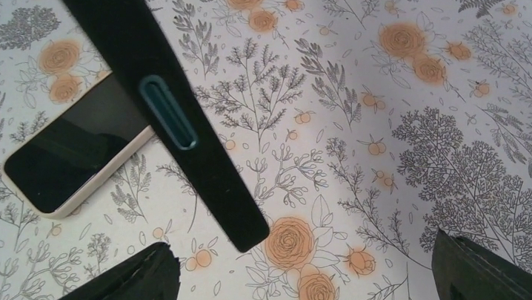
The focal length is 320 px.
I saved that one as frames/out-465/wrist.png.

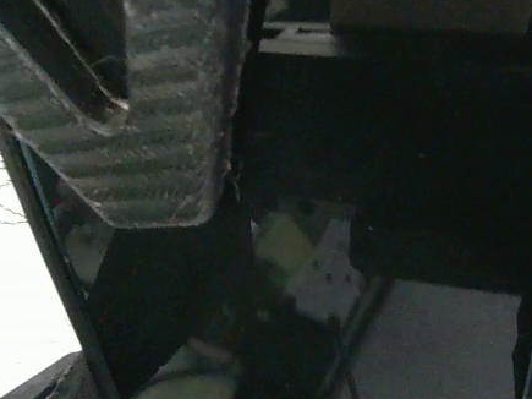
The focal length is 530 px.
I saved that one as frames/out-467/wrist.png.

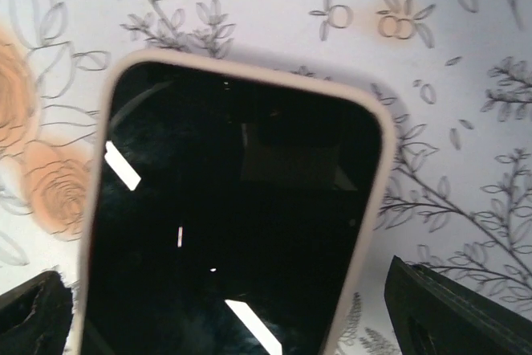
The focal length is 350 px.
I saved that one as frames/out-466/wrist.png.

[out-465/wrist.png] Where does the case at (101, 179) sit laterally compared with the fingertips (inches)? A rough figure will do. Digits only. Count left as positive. 7
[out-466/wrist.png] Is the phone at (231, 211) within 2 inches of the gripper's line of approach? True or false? True.
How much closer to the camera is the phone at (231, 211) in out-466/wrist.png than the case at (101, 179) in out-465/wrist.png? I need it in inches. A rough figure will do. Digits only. 6
